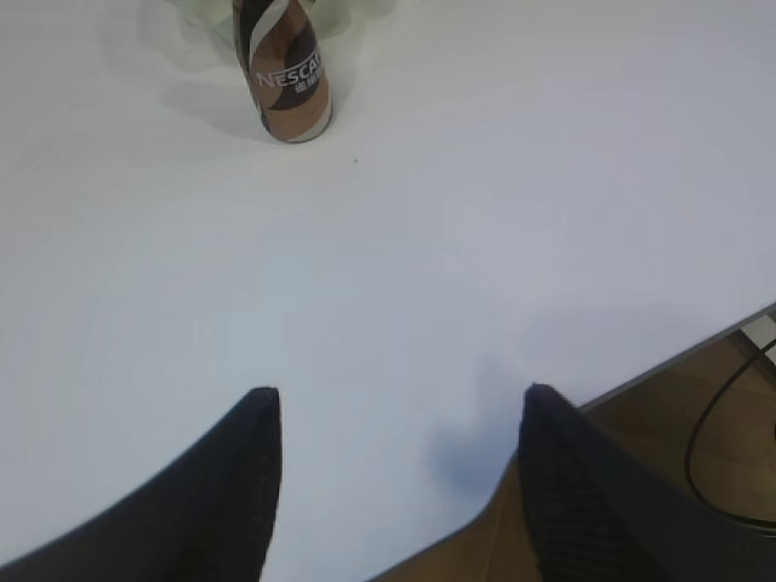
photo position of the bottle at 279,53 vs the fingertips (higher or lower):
higher
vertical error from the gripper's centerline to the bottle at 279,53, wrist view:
6.5 cm up
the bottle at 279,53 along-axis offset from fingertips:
32.1 cm
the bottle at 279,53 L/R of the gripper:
left
